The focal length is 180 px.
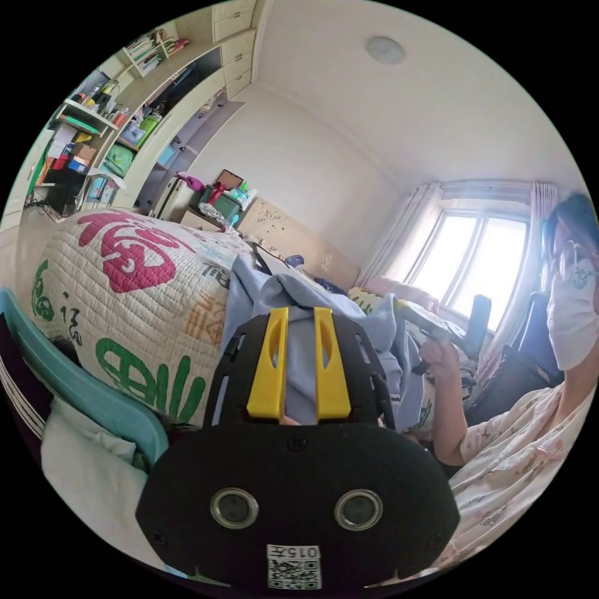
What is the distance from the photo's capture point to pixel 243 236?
1.887 meters

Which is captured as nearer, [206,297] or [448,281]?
[206,297]

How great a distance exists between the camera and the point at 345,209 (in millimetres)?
2517

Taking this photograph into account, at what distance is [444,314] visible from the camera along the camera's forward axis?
1.413 m

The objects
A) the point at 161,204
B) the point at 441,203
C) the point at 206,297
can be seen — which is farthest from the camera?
the point at 441,203

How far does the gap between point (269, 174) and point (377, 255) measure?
6.619ft

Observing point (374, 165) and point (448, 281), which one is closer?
point (448, 281)

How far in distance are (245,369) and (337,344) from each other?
0.048 metres

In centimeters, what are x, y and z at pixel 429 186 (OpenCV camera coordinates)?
(207.3, -195.4, 199.8)

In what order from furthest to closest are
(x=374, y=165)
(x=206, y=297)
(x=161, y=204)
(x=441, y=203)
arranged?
(x=374, y=165) > (x=441, y=203) > (x=161, y=204) > (x=206, y=297)

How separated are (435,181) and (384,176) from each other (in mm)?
921

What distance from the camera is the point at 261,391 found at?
0.068 m

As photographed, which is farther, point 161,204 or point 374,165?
point 374,165

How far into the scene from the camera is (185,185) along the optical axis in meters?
1.466

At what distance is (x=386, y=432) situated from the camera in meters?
0.046

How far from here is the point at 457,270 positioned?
64.14 inches

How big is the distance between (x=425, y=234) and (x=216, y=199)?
2877mm

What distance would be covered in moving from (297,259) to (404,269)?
1.538 meters

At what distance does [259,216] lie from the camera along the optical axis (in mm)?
2201

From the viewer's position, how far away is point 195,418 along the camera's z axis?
16.8 cm

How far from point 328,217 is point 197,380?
9.224 ft

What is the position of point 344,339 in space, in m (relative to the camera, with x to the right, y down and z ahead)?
(0.023, 0.018, 0.094)

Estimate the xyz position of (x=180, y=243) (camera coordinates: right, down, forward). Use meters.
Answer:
(-0.206, -0.106, 0.244)
